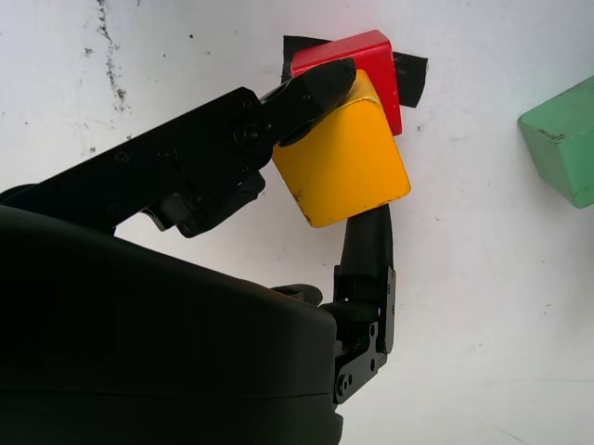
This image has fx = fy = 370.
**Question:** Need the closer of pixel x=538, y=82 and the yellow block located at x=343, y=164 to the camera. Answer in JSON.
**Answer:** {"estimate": "yellow block located at x=343, y=164"}

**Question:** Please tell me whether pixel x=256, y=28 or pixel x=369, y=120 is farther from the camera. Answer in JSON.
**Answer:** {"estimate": "pixel x=256, y=28"}

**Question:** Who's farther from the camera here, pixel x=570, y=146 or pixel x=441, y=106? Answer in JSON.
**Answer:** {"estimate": "pixel x=441, y=106"}

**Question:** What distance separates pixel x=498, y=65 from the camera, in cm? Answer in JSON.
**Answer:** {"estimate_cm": 21.0}

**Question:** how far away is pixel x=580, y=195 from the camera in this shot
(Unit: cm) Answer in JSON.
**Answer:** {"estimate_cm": 20.0}

